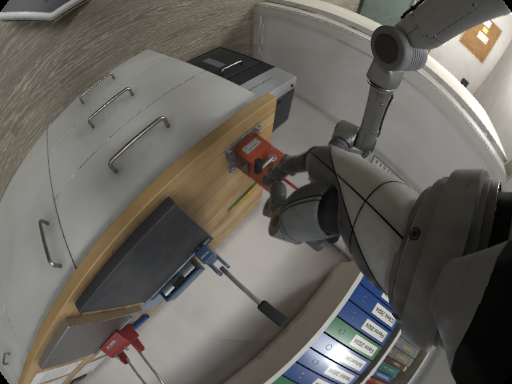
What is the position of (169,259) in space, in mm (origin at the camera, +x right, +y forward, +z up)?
(-228, 439, -178)

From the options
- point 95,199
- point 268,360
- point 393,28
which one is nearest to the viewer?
point 393,28

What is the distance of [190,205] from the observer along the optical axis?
42.1 centimetres

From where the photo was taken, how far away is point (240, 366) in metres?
0.661

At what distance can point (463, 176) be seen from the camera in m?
0.030

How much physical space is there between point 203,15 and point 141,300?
1416mm

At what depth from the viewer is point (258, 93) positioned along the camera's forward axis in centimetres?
76.8

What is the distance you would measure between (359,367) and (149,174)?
3.202 feet

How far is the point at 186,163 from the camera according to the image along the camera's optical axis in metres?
0.322

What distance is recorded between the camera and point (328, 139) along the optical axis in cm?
122.0

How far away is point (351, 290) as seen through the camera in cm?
57.1

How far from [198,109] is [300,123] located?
1.013 m

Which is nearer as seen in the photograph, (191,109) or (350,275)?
(191,109)

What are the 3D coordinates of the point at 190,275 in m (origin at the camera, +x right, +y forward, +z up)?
(-0.208, 0.533, -0.265)

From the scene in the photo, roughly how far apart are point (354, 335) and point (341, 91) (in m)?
1.375

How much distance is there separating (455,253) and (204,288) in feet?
3.209

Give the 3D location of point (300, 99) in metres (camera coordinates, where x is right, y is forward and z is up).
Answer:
(0.363, 1.383, 0.754)

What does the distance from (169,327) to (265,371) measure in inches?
21.09

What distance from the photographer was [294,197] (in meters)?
0.099

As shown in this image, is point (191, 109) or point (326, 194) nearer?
point (326, 194)

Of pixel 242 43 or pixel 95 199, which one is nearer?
pixel 95 199

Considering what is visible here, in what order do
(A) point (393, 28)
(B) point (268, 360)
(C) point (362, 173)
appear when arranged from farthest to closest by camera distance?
1. (B) point (268, 360)
2. (A) point (393, 28)
3. (C) point (362, 173)

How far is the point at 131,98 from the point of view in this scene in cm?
44.3
